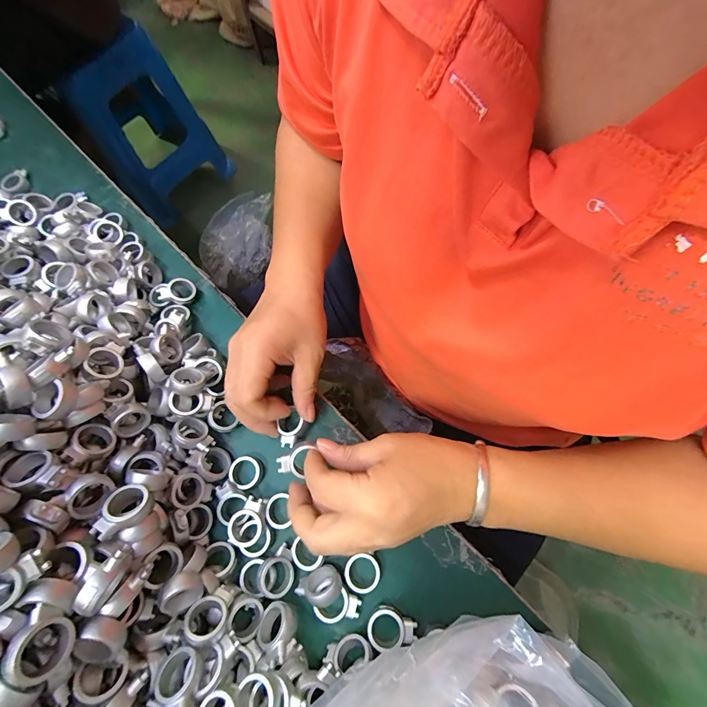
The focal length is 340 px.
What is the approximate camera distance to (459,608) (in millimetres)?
252

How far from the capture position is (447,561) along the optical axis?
0.260 meters

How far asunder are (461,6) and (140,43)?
110.8cm

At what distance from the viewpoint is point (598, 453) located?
22.5cm

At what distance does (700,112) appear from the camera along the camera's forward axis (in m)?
0.093

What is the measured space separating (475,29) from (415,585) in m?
0.317

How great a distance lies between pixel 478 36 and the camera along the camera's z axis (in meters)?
0.116

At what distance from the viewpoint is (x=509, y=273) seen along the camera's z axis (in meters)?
0.178

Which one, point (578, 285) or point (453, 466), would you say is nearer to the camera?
point (578, 285)

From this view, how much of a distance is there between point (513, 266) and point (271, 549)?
0.262m

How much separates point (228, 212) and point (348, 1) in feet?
3.362

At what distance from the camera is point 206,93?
4.366 feet

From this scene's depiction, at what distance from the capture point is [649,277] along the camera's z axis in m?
0.121

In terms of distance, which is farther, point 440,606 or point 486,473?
point 440,606

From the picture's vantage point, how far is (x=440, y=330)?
232mm

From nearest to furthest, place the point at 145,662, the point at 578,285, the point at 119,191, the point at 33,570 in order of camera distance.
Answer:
the point at 578,285, the point at 33,570, the point at 145,662, the point at 119,191

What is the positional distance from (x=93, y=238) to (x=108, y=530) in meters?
0.288

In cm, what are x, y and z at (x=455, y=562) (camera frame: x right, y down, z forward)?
(7.7, 15.8, 25.9)

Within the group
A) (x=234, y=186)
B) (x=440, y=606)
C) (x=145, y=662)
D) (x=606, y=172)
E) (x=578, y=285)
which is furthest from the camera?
(x=234, y=186)

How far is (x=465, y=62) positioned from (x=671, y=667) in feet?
4.264

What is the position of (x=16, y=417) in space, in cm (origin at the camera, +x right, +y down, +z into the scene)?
(-21.0, 4.0, 21.4)

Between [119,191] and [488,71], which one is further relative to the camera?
[119,191]

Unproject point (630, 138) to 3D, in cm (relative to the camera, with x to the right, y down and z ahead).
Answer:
(8.4, -6.5, 10.4)
